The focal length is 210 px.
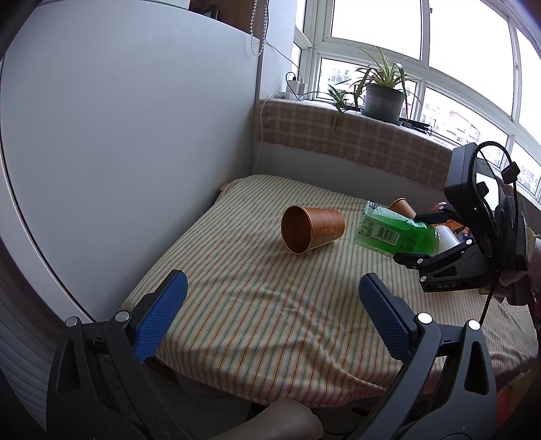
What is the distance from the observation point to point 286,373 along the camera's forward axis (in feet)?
0.53

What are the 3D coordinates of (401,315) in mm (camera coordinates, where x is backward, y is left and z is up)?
(-65, -52, -41)

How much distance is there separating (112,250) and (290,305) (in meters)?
0.27

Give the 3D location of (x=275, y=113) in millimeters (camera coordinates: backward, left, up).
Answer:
(-553, -12, 292)

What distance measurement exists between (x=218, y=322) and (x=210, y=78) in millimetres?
429

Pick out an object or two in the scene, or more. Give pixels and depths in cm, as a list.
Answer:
- bottle (396,235): 22.1 cm
- orange paper cup (313,228): 27.0 cm
- white panel (118,135): 21.5 cm
- striped table cloth (271,305): 22.9 cm
- potted plant (384,98): 49.7 cm

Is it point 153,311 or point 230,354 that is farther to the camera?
point 230,354

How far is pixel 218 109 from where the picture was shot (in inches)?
16.45

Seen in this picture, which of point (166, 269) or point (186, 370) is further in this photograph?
point (166, 269)

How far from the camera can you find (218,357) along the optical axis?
169 millimetres

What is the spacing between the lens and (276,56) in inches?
21.65

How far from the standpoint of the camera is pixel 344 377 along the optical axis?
0.15 metres

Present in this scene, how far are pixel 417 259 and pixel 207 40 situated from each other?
49.7cm

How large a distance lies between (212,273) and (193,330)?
0.274 ft

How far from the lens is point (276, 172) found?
645 mm

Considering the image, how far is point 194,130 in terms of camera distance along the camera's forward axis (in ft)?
1.21

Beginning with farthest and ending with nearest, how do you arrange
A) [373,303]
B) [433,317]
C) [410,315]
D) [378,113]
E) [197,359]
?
[378,113] > [433,317] > [197,359] > [373,303] > [410,315]

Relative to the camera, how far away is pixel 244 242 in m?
0.32
